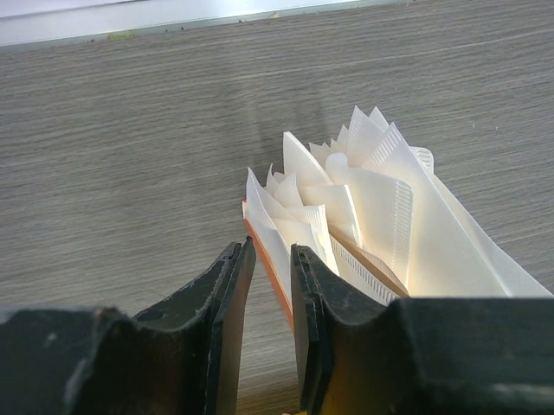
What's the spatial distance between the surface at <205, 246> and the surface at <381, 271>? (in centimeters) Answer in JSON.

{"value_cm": 16.2}

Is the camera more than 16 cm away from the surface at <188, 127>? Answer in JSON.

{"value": true}

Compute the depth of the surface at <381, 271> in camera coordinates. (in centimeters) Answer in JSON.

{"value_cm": 14.4}

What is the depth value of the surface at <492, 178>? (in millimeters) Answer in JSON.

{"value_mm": 292}

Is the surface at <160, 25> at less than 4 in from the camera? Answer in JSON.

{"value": false}

